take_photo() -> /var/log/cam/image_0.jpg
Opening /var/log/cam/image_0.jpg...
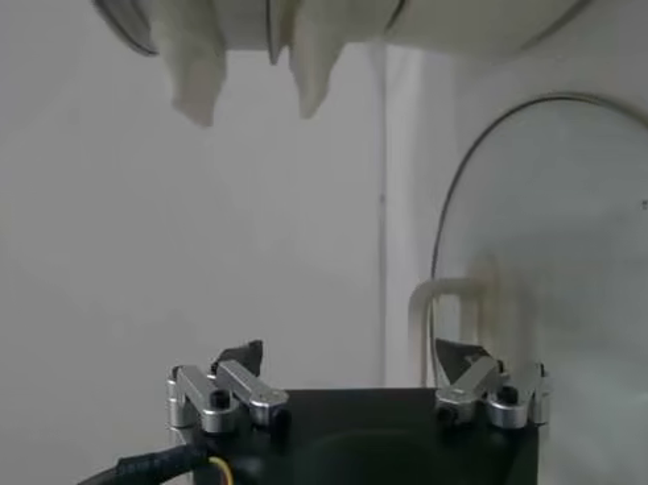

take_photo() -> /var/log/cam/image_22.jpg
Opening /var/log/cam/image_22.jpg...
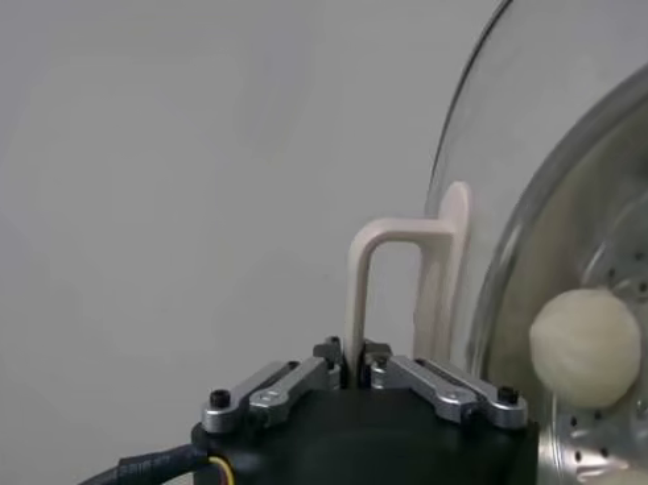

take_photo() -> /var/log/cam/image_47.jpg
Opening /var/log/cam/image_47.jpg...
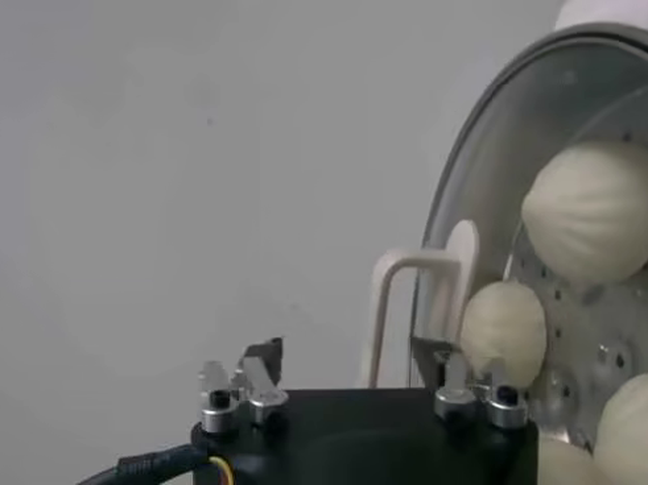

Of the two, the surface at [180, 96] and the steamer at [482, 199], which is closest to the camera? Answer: the steamer at [482, 199]
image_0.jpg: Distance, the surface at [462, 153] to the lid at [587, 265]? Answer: 6.2 in
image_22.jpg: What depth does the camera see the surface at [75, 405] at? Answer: 22.9 in
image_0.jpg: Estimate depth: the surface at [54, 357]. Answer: 22.4 in
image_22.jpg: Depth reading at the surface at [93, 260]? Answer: 21.6 in
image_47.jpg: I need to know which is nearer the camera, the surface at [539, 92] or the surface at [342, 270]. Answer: the surface at [539, 92]
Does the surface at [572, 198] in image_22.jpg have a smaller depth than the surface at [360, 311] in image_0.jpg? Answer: yes
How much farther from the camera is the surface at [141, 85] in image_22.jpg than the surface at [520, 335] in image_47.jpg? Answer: 9.1 in
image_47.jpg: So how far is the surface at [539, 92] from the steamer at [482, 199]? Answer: 3.7 in
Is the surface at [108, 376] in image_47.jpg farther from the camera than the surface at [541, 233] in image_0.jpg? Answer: yes
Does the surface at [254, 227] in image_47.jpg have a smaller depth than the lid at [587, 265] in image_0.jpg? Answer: no
